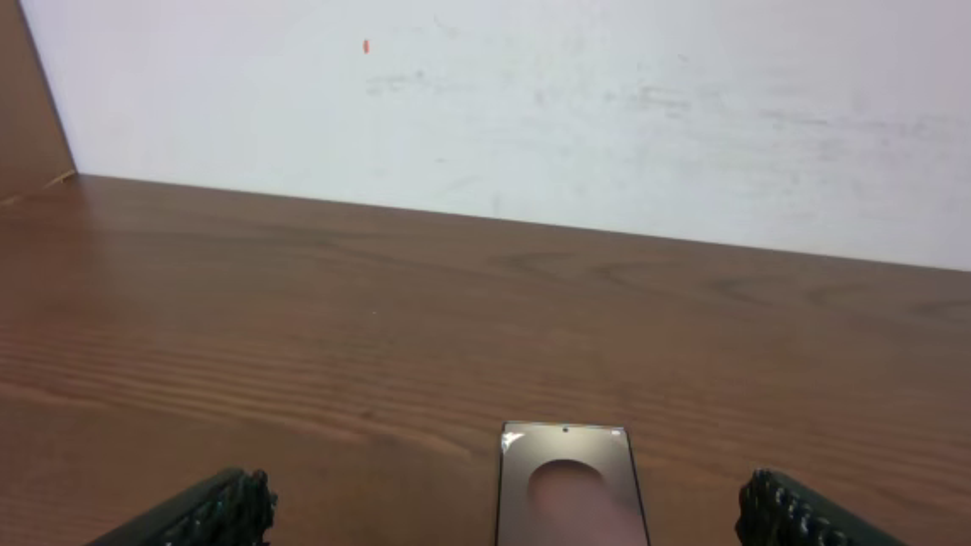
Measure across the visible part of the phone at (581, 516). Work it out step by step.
Physical span ≈ 7.8 cm
Edge pixels: (497, 516), (643, 516)
Apparent span = 643 - 497 = 146 px
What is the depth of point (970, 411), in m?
0.391
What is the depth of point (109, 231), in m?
0.518
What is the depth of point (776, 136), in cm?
54.9
